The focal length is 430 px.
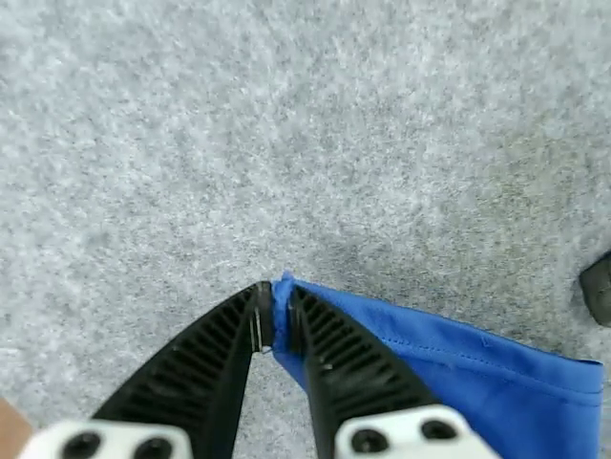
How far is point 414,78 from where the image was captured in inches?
5.26

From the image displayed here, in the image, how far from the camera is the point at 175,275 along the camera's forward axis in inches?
6.20

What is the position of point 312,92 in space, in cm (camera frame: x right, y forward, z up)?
(0.6, 13.5, 4.1)

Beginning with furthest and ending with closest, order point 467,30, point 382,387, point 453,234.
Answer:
1. point 453,234
2. point 467,30
3. point 382,387

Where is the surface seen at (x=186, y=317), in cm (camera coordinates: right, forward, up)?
(-4.0, 16.3, -3.5)

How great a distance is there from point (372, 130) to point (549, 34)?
0.190ft

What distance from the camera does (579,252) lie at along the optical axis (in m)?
0.152

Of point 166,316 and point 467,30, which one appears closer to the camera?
point 467,30

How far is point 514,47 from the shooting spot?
0.131 metres

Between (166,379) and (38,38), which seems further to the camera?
(38,38)

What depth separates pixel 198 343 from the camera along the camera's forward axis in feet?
0.327

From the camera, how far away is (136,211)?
149 millimetres

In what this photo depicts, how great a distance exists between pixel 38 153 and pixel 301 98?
88 mm

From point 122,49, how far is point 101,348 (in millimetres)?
110

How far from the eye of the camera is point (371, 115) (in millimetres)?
137

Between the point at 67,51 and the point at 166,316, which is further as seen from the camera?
the point at 166,316

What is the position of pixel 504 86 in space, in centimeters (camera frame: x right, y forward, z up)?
(6.5, 13.4, 4.2)

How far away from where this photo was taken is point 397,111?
5.39 inches

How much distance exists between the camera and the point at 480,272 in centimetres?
15.5

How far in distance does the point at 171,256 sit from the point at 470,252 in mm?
106

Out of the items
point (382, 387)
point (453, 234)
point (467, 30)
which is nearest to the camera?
point (382, 387)

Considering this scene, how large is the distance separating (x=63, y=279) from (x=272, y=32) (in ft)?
0.370

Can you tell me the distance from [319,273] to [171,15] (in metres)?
0.095
